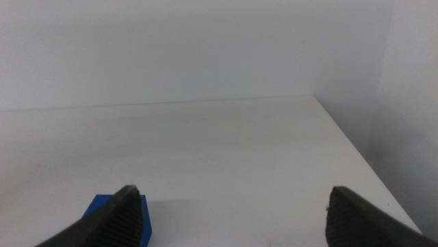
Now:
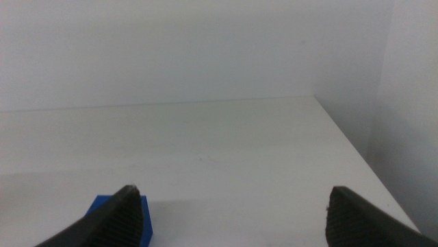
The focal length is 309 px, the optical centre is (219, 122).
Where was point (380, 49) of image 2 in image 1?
[380, 42]
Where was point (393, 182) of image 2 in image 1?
[392, 176]
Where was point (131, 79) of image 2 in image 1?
[129, 74]
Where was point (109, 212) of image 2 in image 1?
on the gripper
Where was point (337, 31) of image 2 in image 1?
[337, 25]
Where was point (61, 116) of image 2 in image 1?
[60, 111]
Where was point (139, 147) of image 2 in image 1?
[138, 142]
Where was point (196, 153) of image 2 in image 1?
[195, 147]
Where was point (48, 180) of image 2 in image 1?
[47, 175]
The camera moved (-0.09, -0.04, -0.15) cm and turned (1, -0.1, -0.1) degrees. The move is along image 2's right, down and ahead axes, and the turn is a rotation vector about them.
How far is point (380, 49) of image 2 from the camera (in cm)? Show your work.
In image 1: (380, 42)
Lens distortion: small
Without the rotation = (380, 42) rotated by (-1, 0.1, 0.1) degrees = (380, 48)
Parallax in y = 48 - 49 = -1 px, too small to triangulate
Depth by eye ≈ 62.9 cm
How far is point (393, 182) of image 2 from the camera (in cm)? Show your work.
In image 1: (392, 176)
Lens distortion: small
Without the rotation = (392, 176) rotated by (-1, 0.1, 0.1) degrees = (393, 182)
Parallax in x = 393 - 393 = 0 px, too small to triangulate
Depth by eye ≈ 62.7 cm
